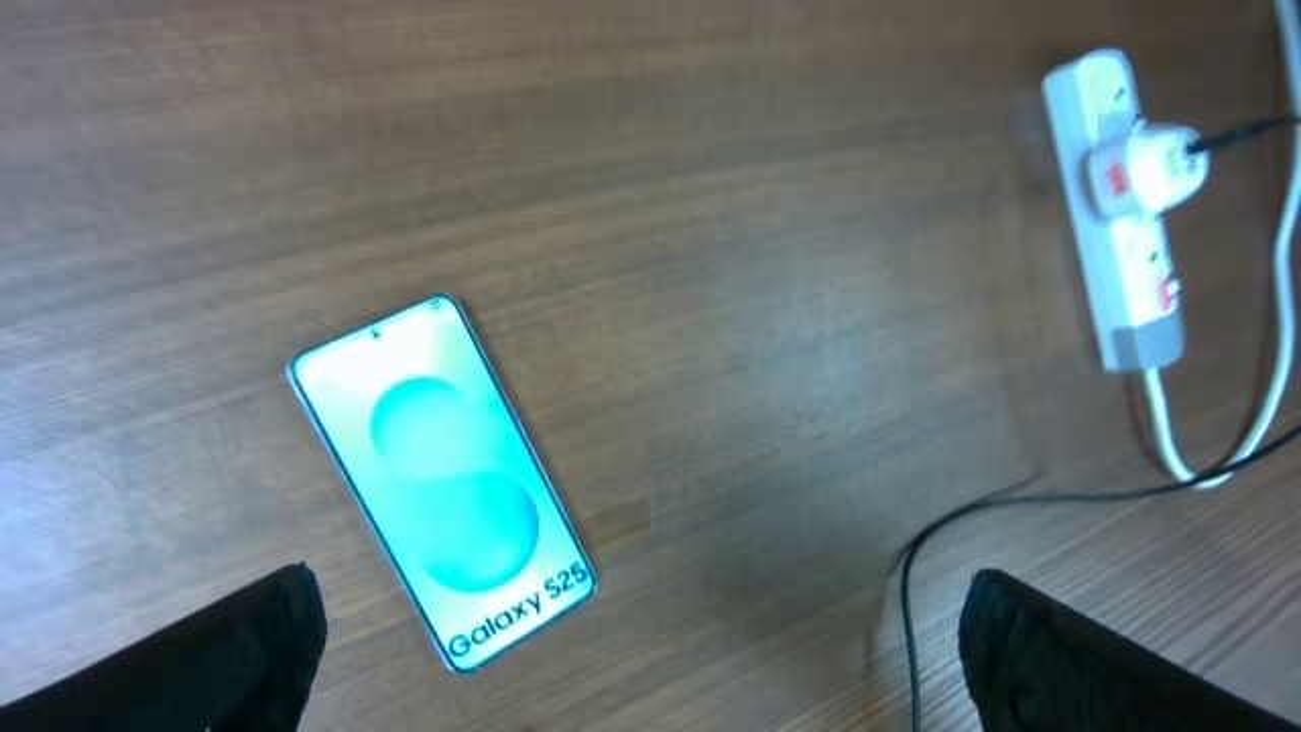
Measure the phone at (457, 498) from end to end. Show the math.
Real size ≈ 14.2 cm
Opposite edges: (367, 327), (528, 633)
Apparent size = √((528 - 367)² + (633 - 327)²) = 346 px
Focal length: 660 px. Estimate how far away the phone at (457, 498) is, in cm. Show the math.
Distance from the camera = focal length × real size / apparent size = 660 × 14.2 / 346 = 27.1 cm
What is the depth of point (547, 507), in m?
0.282
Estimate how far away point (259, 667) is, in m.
0.080
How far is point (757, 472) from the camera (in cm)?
33.1
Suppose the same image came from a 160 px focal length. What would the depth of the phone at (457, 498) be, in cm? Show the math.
Distance from the camera = focal length × real size / apparent size = 160 × 14.2 / 346 = 6.6 cm
